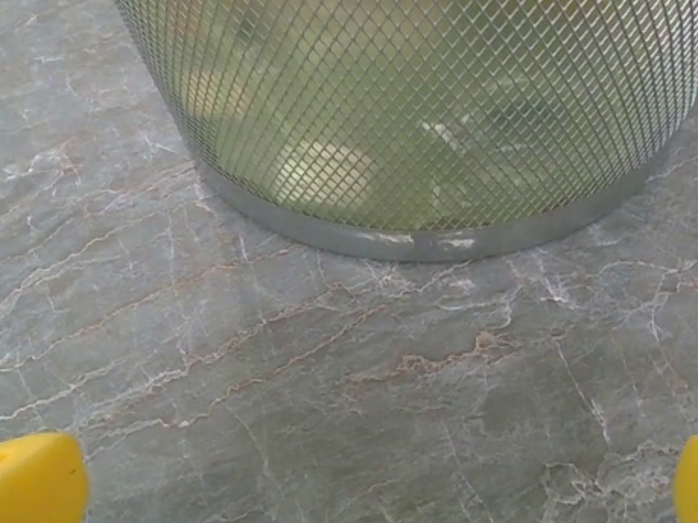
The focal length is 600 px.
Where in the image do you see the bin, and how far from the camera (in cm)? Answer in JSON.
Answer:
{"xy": [418, 63], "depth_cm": 14.5}

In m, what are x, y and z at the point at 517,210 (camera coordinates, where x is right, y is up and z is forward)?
(0.055, 0.017, 0.190)

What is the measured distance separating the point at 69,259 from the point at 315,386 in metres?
0.105

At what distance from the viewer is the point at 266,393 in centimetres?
17.5

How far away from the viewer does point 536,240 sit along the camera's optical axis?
0.196 meters

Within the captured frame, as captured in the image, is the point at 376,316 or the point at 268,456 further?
the point at 376,316

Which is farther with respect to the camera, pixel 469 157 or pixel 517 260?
pixel 517 260

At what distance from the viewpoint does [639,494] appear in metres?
0.146

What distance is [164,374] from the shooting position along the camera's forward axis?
182 mm

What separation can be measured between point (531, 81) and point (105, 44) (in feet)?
0.772

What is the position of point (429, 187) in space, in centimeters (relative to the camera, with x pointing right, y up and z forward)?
(2.5, 2.2, 17.9)

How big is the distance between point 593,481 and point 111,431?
0.132m

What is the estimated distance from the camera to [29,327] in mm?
199

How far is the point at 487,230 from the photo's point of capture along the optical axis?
194mm

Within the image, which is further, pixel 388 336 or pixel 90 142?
pixel 90 142

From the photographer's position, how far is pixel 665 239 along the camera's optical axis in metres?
0.192

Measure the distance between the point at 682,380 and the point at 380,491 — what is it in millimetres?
89

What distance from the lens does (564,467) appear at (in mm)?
152
